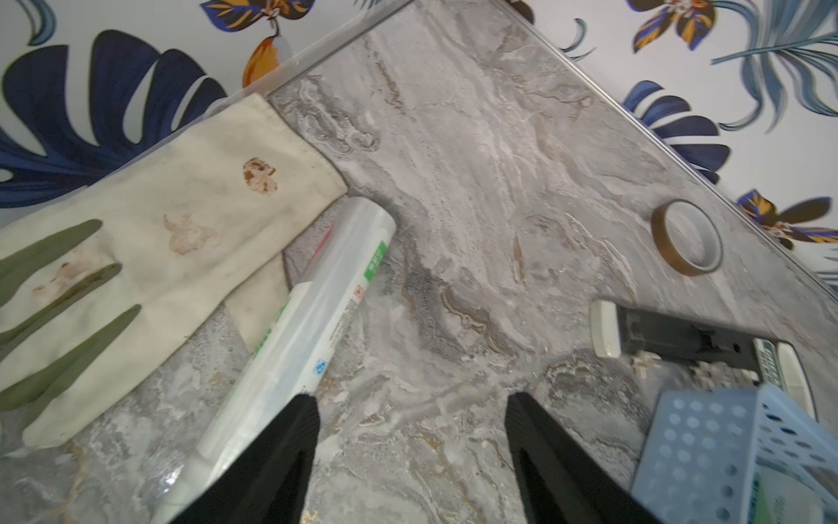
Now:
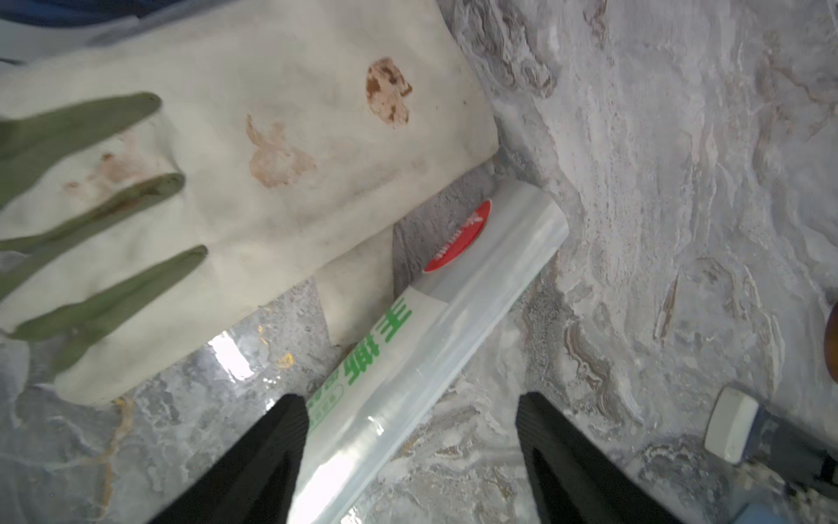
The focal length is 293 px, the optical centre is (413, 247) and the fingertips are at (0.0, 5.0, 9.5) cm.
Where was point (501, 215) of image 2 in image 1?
[348, 222]
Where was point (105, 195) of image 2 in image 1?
[63, 289]
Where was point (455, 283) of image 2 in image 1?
[323, 273]
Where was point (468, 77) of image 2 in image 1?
[312, 153]
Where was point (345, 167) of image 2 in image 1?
[237, 227]
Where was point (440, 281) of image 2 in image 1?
[311, 274]
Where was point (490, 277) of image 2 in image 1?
[347, 262]
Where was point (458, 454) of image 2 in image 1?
[380, 419]
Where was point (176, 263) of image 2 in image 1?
[118, 321]
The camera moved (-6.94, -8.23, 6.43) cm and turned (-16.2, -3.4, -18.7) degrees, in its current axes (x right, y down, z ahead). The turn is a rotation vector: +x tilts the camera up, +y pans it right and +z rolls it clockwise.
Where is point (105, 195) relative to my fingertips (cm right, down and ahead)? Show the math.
Match in image 1: (63, 289)
Lens distortion: small
Corrected for the turn = (63, 289) rotated by (16.2, 3.4, 18.7) degrees = (103, 96)
Shift in y = 96 - 195 = -99 px
Pixels from centre = 96 - 247 = -151 px
Depth = (focal length · move down - pixels from centre · move ahead) / shift = (293 · (-8.23) - (-151) · 6.43) / (-99) = (-2411.39 - (-970.93)) / (-99) = -1440.46 / (-99) = 14.6 cm
Right of the camera ≈ -15.4 cm
Down from the camera ≈ -2.4 cm
Offset = (right, down, depth) - fingertips = (-15.4, -2.4, 14.6) - (0.0, 5.0, 9.5) = (-15.4, -7.4, 5.1) cm
Between the fingers? no
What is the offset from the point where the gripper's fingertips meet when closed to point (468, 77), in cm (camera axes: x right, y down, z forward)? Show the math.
Match in image 1: (312, 153)
Lens distortion: small
Corrected for the turn = (312, 153) rotated by (16.2, 3.4, 18.7) degrees = (371, 23)
Shift in x = 371 - 468 = -97 px
Pixels from centre = 371 - 413 = -42 px
Depth = (focal length · move right - pixels from centre · move ahead) / shift = (293 · (-6.94) - (-42) · 6.43) / (-97) = (-2033.42 - (-270.06)) / (-97) = -1763.36 / (-97) = 18.2 cm
Right of the camera ≈ 3.4 cm
Down from the camera ≈ -9.9 cm
Offset = (right, down, depth) - fingertips = (3.4, -9.9, 18.2) - (0.0, 5.0, 9.5) = (3.4, -14.9, 8.7) cm
Between the fingers? no
